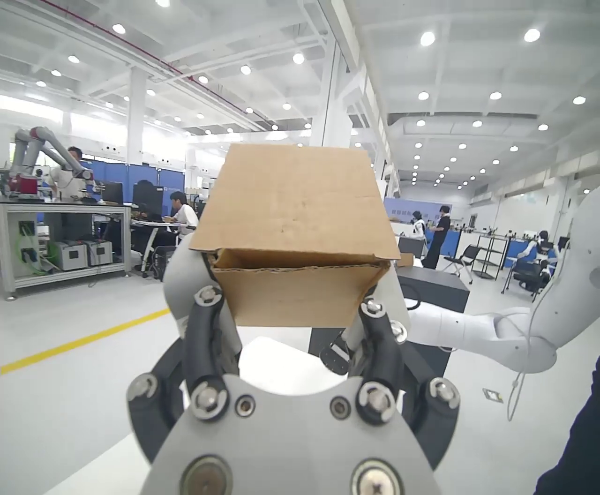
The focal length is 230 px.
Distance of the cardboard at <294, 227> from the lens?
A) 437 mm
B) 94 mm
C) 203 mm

B

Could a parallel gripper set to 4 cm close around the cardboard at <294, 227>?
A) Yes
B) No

B

